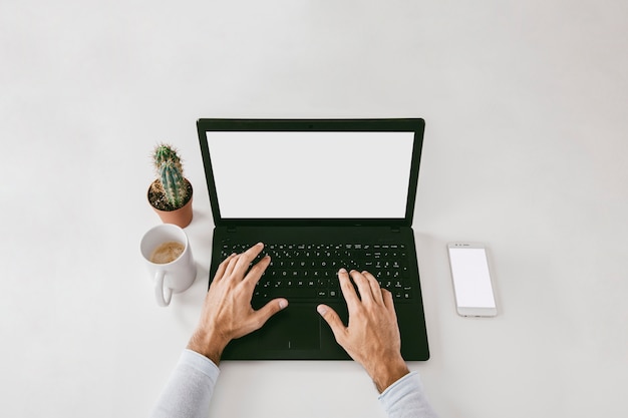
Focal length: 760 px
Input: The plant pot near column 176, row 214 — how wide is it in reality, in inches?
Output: 3.2 inches.
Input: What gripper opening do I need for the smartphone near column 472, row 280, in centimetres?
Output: 6.5 centimetres.
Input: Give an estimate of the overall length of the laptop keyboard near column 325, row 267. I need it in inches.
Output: 12.8 inches.
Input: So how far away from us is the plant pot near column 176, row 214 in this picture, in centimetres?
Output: 135.8 centimetres.
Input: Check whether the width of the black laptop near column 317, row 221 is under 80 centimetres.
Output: Yes.
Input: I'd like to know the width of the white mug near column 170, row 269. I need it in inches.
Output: 3.1 inches.
